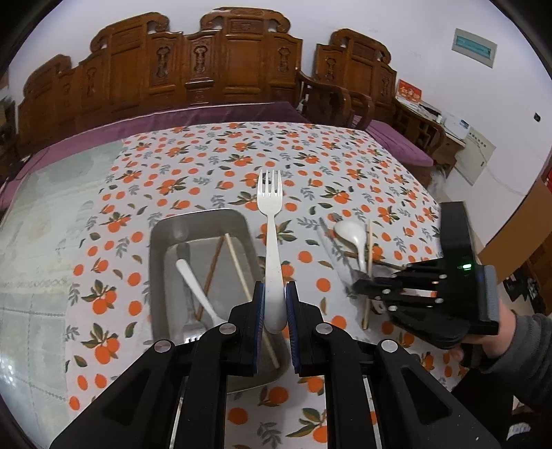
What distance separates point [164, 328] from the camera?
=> It's about 19.4 centimeters away.
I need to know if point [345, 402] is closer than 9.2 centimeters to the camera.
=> yes
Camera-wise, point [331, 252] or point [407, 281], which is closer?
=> Closer: point [407, 281]
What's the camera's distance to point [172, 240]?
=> It's roughly 27.1 centimeters from the lens.
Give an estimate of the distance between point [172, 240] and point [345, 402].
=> Just about 28.3 centimeters.
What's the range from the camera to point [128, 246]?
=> 26.6 centimeters or so.
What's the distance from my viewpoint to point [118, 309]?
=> That's 20.6 centimeters.
